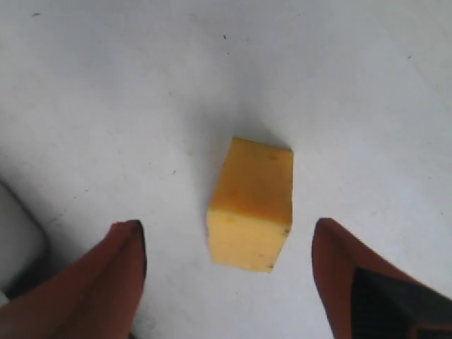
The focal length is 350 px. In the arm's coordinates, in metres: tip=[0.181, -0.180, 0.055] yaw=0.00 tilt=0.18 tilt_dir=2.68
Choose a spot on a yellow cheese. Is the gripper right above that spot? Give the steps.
Yellow cheese: at (250, 208)
Spot straight below the gripper: (235, 227)
Error right in the picture ~ 0.005 m
Error up in the picture ~ 0.007 m
Picture right, in the arm's axes = (cos(yaw), sin(yaw)) = (cos(0.00), sin(0.00)) = (1.000, 0.000)
Picture up, in the arm's axes = (-sin(yaw), cos(yaw)) = (0.000, 1.000)
Move = error right * picture right + error up * picture up = 0.005 * (1.000, 0.000) + 0.007 * (0.000, 1.000) = (0.005, 0.007) m
New position = tip + move = (0.181, -0.180) + (0.005, 0.007) = (0.186, -0.173) m
Distance to move = sqrt(0.005**2 + 0.007**2) = 0.009 m
Lined up (within 0.02 m)? 0.009 < 0.02, so yes
